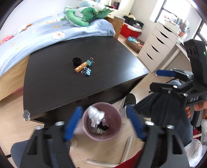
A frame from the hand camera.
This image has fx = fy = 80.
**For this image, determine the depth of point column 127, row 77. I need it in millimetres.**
The distance from the camera to point column 127, row 77 is 319 millimetres.

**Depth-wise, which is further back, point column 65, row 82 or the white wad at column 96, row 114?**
Measured from the camera, the farther of point column 65, row 82 and the white wad at column 96, row 114 is the white wad at column 96, row 114.

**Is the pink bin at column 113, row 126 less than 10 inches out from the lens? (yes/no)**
No

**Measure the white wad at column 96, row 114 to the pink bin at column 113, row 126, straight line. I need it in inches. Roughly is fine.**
The vector from the white wad at column 96, row 114 to the pink bin at column 113, row 126 has a length of 6 inches.

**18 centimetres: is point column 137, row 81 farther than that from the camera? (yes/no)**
Yes

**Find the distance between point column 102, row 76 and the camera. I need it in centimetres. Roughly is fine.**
The distance from the camera to point column 102, row 76 is 29 centimetres.

